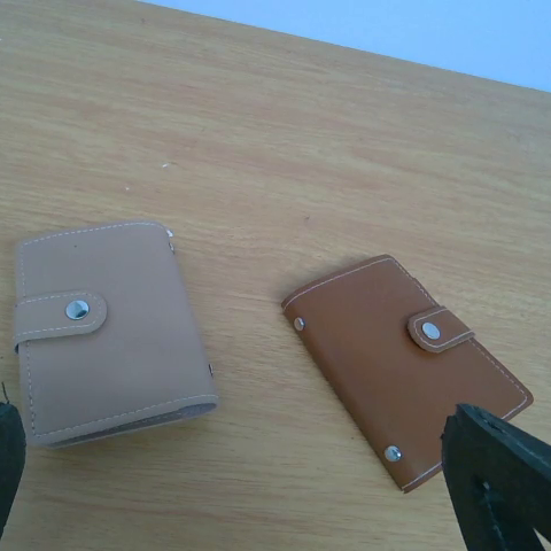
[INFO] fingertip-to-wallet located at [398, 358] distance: 14.7 centimetres
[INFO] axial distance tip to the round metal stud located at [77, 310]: 9.9 centimetres
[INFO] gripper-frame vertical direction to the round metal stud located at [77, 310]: down
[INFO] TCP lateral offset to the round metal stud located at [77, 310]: left by 7.0 centimetres
